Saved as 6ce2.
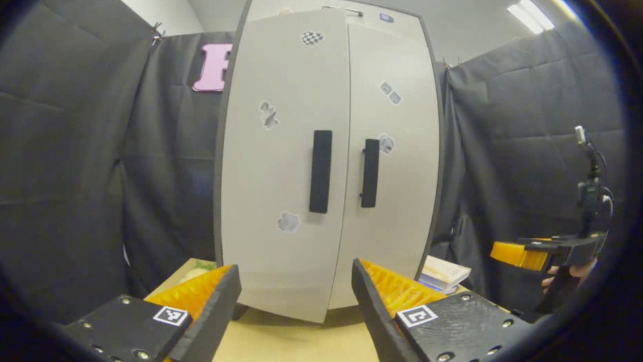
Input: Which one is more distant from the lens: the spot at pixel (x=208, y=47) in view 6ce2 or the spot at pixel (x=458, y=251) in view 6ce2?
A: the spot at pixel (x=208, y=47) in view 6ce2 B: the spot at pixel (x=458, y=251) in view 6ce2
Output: B
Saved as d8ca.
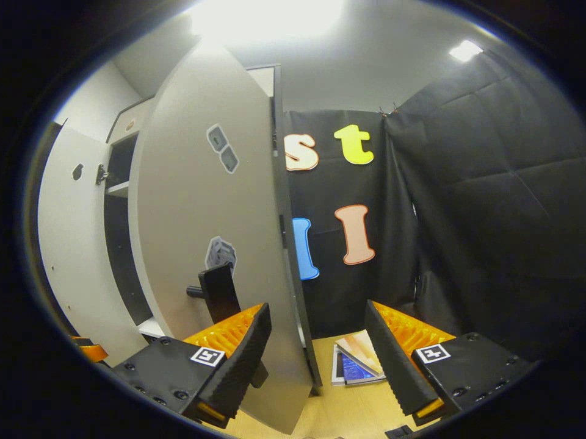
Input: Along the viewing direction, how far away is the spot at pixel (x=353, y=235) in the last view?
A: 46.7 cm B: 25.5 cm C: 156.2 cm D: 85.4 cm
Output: D
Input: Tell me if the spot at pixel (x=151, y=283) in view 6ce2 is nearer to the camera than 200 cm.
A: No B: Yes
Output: B
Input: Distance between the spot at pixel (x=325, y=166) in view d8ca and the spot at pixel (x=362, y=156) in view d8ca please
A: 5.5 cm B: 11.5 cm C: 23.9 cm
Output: C
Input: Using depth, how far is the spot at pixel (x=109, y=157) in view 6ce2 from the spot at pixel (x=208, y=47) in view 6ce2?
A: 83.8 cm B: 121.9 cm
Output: A
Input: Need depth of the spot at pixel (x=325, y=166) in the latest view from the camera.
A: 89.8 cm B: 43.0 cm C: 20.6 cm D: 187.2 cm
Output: A
